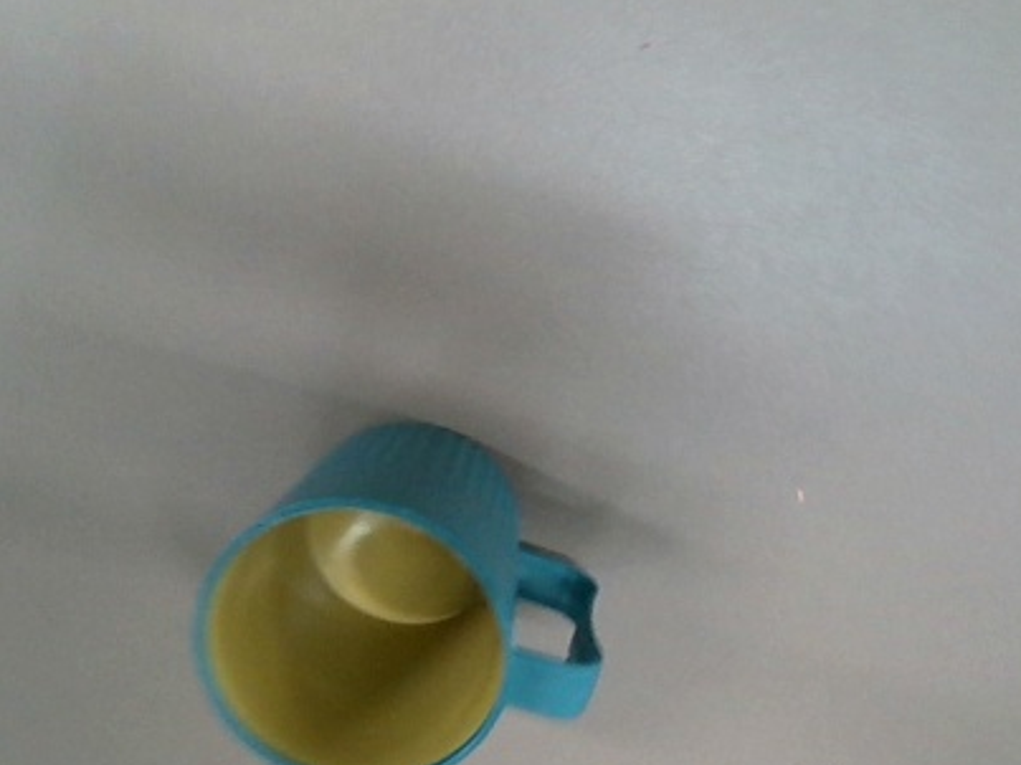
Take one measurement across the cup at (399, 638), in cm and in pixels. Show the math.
True span ≈ 8.0 cm
Edges: (283, 497), (483, 740)
Span in pixels = sqrt((483 - 283)^2 + (740 - 497)^2) = 315 px
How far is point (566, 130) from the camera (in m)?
0.300
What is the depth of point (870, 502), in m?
0.329
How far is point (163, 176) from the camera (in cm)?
30.5
